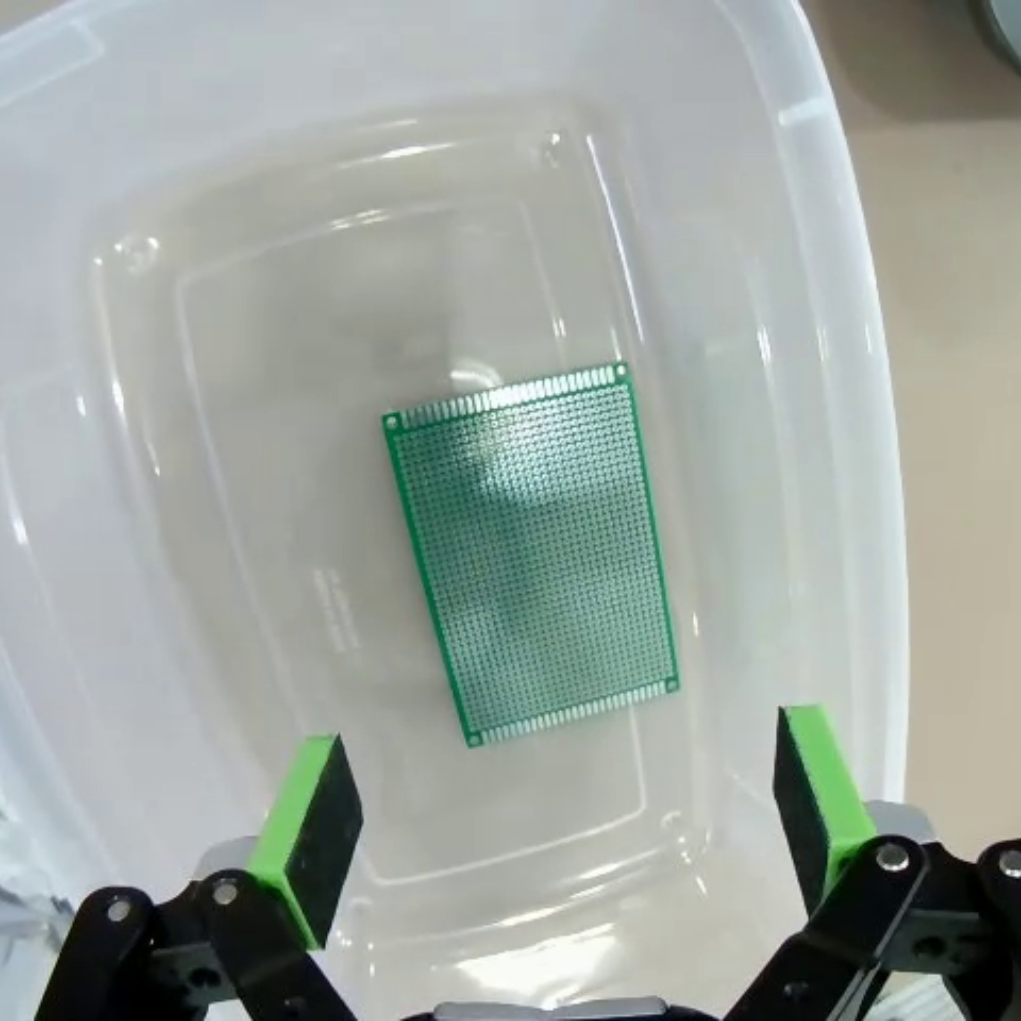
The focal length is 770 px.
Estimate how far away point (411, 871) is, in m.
0.278
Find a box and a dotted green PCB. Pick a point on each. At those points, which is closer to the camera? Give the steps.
Box: pixel (856, 426), depth ≈ 16.1 cm
Dotted green PCB: pixel (532, 554), depth ≈ 25.4 cm
Depths: 16.1 < 25.4
Closer to the camera: box
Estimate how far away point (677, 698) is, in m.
0.281
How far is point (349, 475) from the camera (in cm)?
23.8
